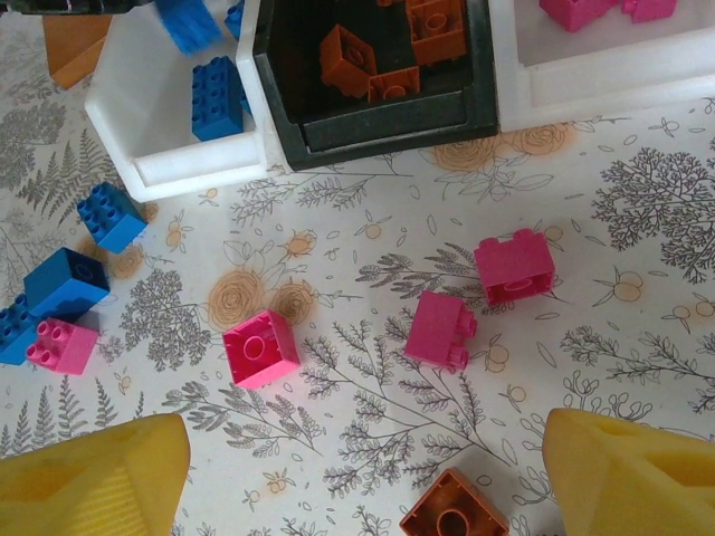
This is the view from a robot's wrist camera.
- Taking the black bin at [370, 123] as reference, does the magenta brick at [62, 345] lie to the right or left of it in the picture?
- left
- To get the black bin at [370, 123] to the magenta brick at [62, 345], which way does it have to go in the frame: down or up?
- down
